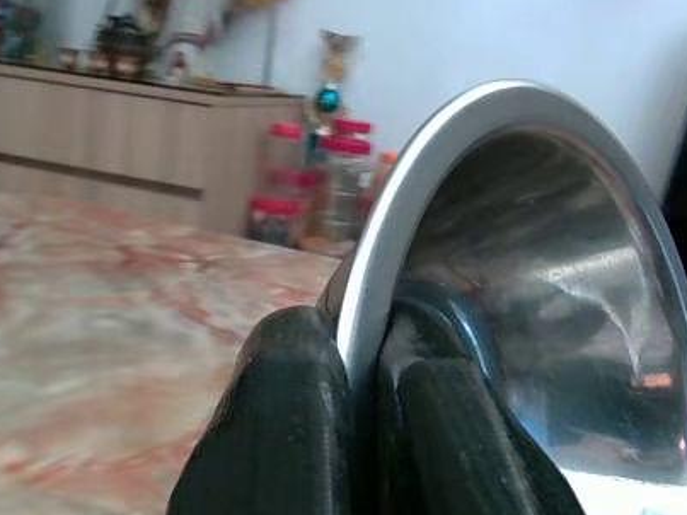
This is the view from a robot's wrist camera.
Next: depth of the spot at [646, 486] minus depth of the spot at [416, 440]. Give it in inches. Roughly is fine.
Answer:
Around 4 in.
Would the spot at [635, 406] be more than 3 in from the camera in this shot? Reply YES or NO.
Answer:
YES.
Less than 2 in between the lens and the spot at [386, 338]? Reply YES or NO.
Answer:
NO.
whats closer to the camera the spot at [609, 214] or the spot at [447, 358]
Answer:
The spot at [447, 358].
For this image, determine the depth of the spot at [346, 386]. Give it in inches. Roughly is fine.
Answer:
Around 3 in.
